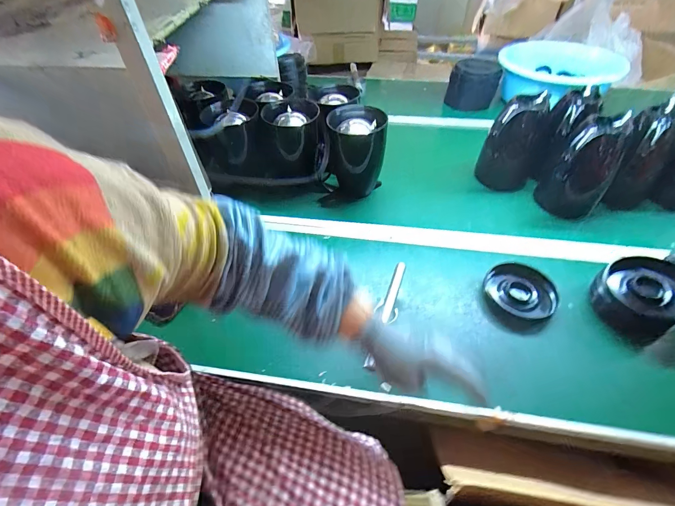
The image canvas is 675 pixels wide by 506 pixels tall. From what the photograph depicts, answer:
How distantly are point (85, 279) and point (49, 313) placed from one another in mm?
47

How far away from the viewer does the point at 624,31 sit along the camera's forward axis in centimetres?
155.3

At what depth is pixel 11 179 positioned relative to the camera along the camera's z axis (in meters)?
0.17

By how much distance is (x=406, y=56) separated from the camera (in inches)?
75.37

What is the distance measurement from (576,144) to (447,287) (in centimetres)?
38.8

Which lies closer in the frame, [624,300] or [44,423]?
[44,423]

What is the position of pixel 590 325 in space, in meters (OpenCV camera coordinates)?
(0.440, 0.126, 0.571)

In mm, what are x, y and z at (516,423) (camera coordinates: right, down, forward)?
(255, 242, 466)

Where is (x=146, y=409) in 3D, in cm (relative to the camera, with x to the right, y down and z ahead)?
(-13.2, 10.8, 22.6)

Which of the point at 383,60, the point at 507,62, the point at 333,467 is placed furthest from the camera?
the point at 383,60

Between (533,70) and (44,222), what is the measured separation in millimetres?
1530

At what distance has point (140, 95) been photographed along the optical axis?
567mm

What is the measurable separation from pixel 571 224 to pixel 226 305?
2.576ft

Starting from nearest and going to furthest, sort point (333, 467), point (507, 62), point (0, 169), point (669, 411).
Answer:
point (0, 169)
point (333, 467)
point (669, 411)
point (507, 62)

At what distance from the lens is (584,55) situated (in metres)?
1.19

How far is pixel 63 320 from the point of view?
0.567ft

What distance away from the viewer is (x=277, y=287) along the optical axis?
1.146 ft

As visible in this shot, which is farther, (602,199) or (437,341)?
(602,199)

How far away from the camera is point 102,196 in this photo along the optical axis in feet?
0.72

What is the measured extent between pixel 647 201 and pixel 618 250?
0.717 feet

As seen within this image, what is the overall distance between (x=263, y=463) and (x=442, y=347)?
1.115 ft

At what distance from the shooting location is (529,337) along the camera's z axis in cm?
55.5
